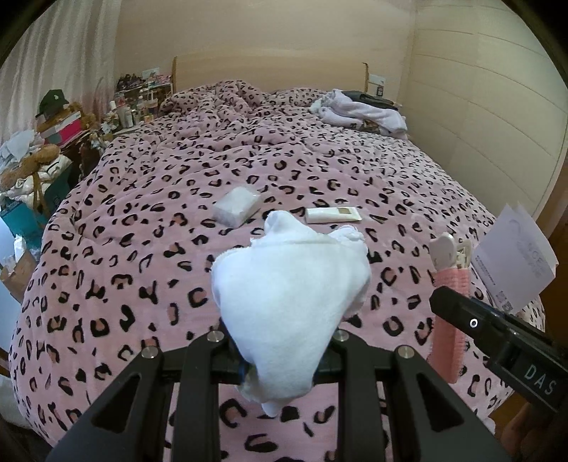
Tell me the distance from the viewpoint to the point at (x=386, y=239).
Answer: approximately 38 cm
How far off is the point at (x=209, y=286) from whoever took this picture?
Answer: approximately 30 cm
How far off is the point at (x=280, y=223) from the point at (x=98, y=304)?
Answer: approximately 34 cm
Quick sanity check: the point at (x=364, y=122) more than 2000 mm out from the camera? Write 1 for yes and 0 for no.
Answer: 0
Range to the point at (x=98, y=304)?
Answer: approximately 24 cm
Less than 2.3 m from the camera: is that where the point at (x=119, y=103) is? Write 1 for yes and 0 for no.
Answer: 1
